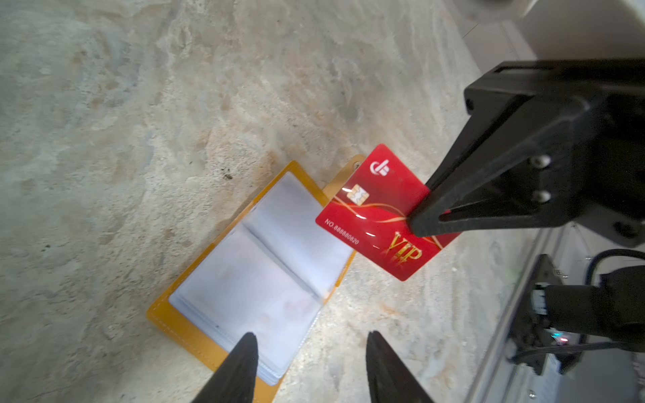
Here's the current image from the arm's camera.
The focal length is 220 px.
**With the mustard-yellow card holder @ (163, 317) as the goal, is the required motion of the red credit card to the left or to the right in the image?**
left

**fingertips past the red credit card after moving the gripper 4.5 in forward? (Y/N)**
Y

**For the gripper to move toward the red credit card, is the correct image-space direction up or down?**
up

